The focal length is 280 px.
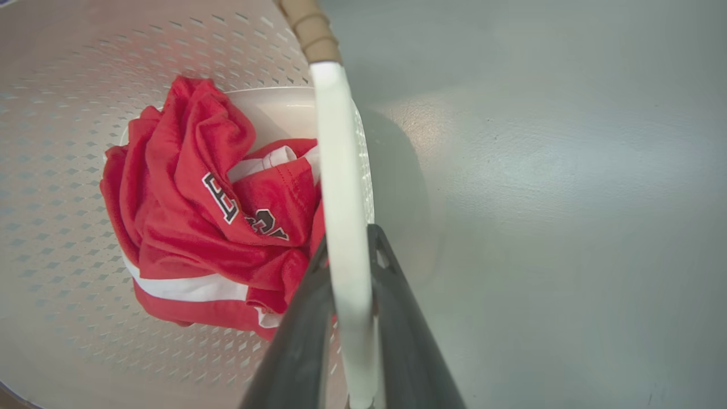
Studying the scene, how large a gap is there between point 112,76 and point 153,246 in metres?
0.14

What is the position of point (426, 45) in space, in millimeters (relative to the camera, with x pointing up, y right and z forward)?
(125, 44, 193)

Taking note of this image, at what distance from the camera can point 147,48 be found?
17.3cm

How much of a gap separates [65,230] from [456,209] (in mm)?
322

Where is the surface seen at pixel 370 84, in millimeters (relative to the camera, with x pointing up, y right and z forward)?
(105, 5, 208)

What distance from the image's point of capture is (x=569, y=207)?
183 mm

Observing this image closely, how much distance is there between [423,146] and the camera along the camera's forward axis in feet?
0.67

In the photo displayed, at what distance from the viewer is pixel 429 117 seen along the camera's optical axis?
0.655 ft

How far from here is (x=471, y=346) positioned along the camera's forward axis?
214 millimetres

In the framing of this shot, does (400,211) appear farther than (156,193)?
Yes

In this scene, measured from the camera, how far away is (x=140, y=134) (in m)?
0.18

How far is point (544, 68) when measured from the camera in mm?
175

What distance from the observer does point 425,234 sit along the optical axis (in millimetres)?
213

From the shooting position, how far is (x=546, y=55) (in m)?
0.17

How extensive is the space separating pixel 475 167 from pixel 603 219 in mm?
88

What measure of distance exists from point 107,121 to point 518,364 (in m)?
0.38

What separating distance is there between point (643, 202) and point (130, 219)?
0.33 m

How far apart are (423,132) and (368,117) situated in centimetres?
4.3

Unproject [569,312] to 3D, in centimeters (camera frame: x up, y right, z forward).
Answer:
(-6.1, 14.4, 19.1)
